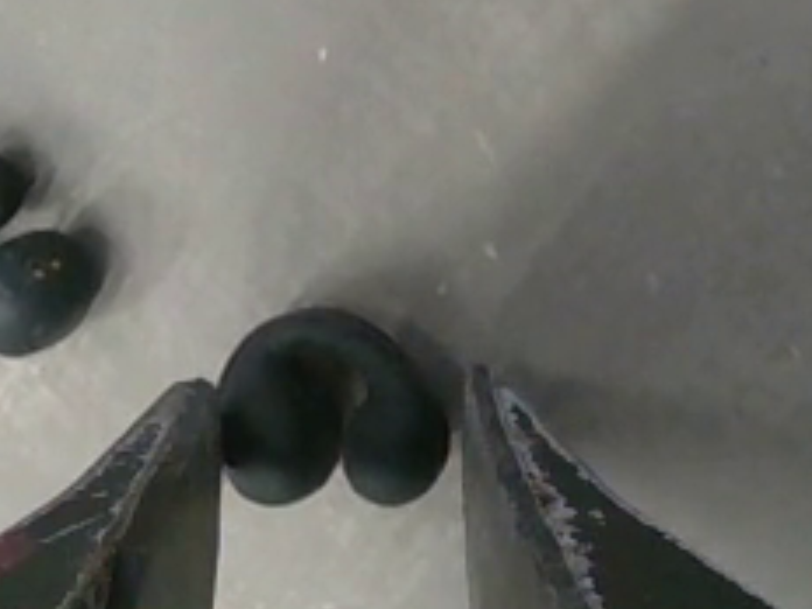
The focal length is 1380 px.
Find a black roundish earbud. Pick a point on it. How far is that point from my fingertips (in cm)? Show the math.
Where the fingertips would meet: at (346, 411), depth ≈ 14.9 cm
Black roundish earbud: at (316, 390), depth ≈ 15.2 cm
Ahead = object depth − fingertip depth = 15.2 − 14.9 = 0.3 cm
Right of the fingertips ≈ -0.3 cm
Down from the fingertips ≈ -0.2 cm
Distance = √(ahead² + right² + down²) = √(0.3² + (-0.3)² + (-0.2)²) = 0.5 cm
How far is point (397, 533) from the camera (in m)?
0.16
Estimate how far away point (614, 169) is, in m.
0.14
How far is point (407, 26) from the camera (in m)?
0.14
